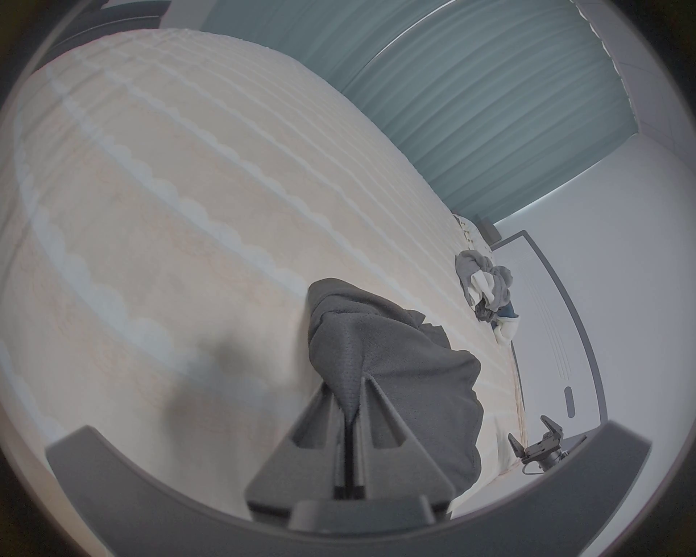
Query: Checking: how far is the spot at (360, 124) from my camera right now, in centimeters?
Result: Maybe 59.0 cm.
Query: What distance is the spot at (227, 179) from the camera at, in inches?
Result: Around 5.0 in.
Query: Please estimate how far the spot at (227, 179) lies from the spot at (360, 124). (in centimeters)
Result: About 69.7 cm apart.
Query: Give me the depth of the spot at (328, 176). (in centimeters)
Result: Roughly 23.5 cm from the viewpoint.
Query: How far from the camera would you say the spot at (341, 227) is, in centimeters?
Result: Approximately 20.5 cm.
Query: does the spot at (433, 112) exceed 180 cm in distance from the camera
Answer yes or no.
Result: No.
